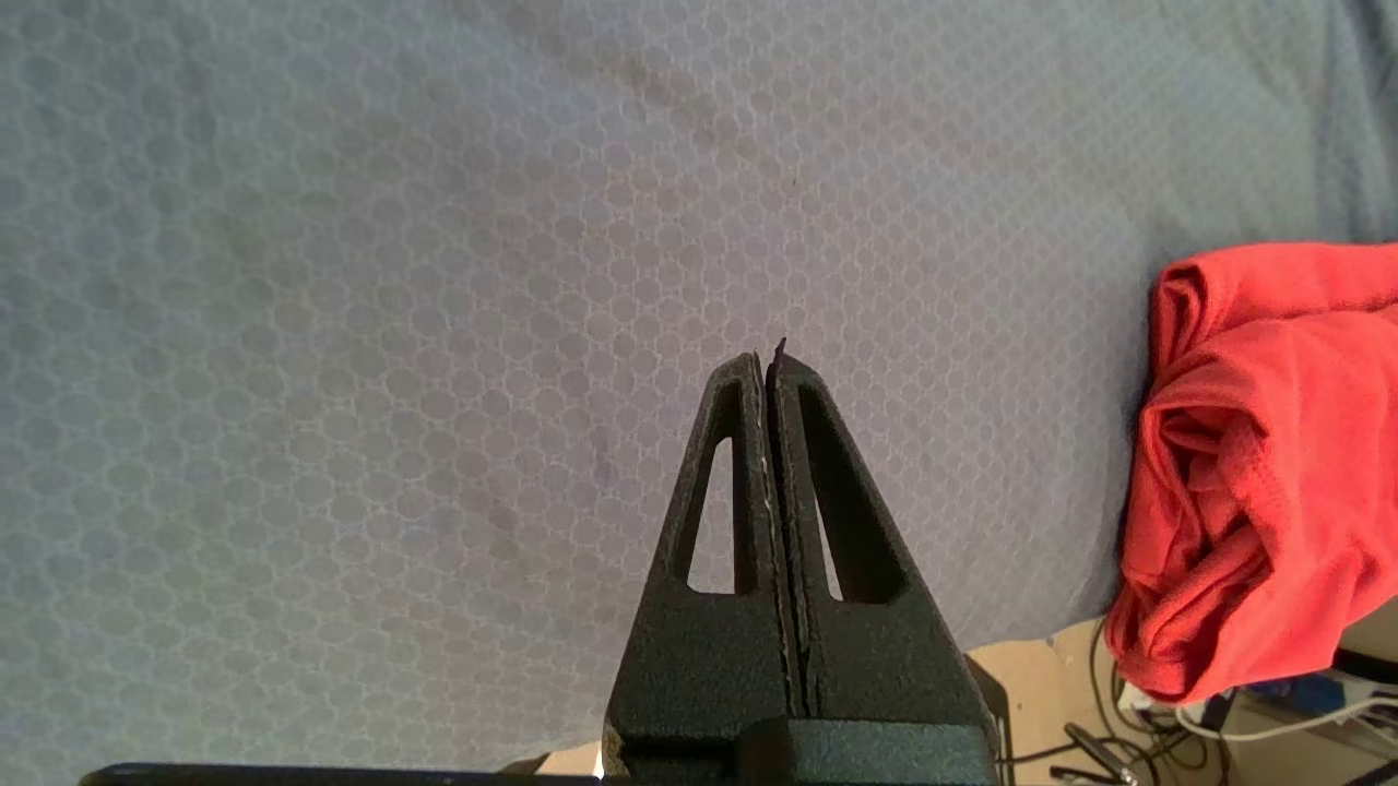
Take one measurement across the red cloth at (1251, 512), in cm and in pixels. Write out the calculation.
Physical span ≈ 17.7 cm
Endpoints: (1251, 246), (1251, 681)
Span in the image = 681 - 246 = 435 px
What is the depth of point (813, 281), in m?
0.207
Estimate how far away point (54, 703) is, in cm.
14.3
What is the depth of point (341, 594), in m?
0.160
